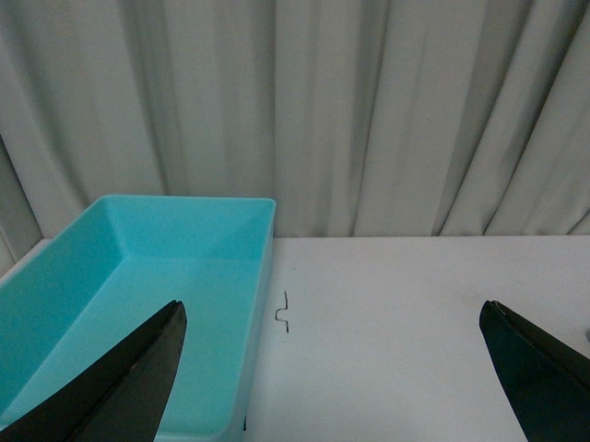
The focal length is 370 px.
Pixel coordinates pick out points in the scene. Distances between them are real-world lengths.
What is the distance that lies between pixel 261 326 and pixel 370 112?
0.306 meters

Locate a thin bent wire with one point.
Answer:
(286, 303)

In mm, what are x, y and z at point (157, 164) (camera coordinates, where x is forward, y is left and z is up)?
(518, 194, 88)

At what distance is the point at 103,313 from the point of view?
45.2 cm

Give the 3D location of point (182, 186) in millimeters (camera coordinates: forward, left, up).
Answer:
(549, 167, 60)

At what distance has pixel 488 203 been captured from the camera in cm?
57.2

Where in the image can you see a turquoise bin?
(262, 275)

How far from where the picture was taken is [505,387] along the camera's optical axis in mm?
91

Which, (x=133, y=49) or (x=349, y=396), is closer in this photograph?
(x=349, y=396)

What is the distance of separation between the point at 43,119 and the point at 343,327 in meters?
0.474

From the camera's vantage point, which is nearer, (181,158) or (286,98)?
(286,98)

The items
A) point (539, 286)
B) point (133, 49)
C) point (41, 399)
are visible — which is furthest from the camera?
point (539, 286)

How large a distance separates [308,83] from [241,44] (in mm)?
91

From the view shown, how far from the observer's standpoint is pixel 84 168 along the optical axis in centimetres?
53.3

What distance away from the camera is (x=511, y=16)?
43.2cm

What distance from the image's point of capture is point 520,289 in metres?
0.501

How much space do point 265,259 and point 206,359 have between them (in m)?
0.125

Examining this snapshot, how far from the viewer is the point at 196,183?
1.771 ft

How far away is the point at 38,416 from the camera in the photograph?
6.1cm
